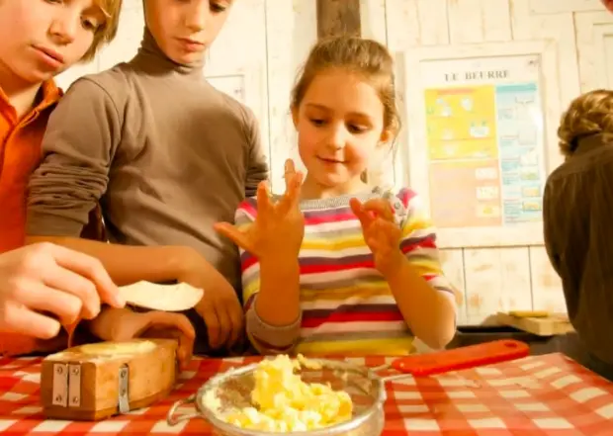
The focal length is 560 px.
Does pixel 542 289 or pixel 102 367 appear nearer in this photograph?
pixel 102 367

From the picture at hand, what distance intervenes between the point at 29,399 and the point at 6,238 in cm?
40

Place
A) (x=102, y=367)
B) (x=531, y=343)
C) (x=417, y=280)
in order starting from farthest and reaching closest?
(x=531, y=343) → (x=417, y=280) → (x=102, y=367)

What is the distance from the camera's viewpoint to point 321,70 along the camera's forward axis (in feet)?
3.45

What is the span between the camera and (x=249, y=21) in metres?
2.09

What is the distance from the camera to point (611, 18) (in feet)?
6.59

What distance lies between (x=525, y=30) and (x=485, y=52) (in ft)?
0.55

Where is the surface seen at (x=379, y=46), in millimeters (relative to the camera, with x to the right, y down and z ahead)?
(147, -345, 1129)

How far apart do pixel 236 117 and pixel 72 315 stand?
2.13 feet

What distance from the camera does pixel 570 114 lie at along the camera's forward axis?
162cm

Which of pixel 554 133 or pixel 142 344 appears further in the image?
pixel 554 133

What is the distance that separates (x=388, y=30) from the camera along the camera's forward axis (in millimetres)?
2066

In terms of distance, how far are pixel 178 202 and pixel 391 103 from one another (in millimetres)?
444

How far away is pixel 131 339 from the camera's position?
0.70 meters

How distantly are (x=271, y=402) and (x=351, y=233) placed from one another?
48 centimetres

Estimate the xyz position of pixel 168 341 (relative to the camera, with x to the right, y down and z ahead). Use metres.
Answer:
(-0.17, 0.15, 0.69)

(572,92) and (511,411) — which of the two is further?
(572,92)

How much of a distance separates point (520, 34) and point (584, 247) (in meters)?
0.93

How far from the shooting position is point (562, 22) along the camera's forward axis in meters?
2.02

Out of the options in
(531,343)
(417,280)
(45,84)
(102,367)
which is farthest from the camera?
(531,343)

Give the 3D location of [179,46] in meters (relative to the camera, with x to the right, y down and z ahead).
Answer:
(-0.23, -0.32, 1.03)

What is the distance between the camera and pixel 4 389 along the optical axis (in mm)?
674

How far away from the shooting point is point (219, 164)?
107cm
